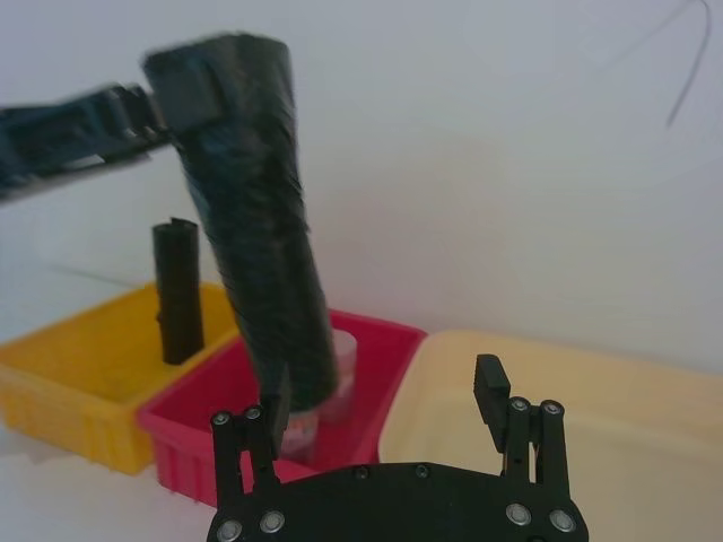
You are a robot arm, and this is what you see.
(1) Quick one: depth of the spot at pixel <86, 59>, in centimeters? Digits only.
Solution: 61.5
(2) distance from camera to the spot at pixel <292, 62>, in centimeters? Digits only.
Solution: 52.1
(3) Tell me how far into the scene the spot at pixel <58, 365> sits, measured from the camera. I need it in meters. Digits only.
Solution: 0.450
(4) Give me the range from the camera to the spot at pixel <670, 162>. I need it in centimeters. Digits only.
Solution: 43.8
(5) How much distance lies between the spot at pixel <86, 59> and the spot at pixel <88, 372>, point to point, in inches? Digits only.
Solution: 17.2
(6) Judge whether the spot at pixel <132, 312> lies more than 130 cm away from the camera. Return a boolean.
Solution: False
